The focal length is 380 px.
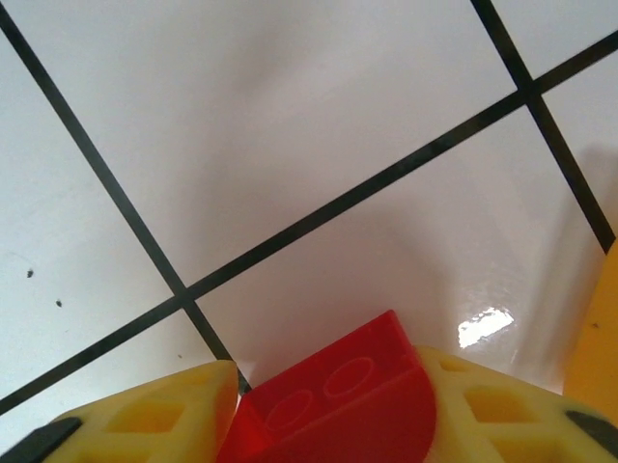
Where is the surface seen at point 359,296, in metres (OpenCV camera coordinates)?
(0.013, 0.016, 0.098)

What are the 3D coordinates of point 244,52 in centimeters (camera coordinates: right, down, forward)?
(-1.5, -4.4, 9.2)

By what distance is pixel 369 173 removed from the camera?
0.09 m

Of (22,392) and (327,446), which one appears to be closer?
(327,446)

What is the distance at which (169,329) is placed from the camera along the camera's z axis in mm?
103

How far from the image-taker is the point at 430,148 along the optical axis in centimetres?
9.2

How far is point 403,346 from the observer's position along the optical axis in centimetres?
8.7

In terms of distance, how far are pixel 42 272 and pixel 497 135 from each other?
4.86 inches

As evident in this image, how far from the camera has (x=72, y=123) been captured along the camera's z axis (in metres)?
0.10

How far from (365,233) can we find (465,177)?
2.8 cm

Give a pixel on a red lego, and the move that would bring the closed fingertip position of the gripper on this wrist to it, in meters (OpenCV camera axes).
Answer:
(348, 395), offset (0.006, -0.001, -0.014)

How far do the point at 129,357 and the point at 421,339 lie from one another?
79 mm

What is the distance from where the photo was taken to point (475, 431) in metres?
0.06

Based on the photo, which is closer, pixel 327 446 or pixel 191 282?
pixel 327 446

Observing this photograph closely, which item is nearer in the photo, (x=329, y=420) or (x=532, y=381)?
(x=329, y=420)

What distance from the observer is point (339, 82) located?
91mm

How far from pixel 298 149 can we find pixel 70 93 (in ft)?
0.20

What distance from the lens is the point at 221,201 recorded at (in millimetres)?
97
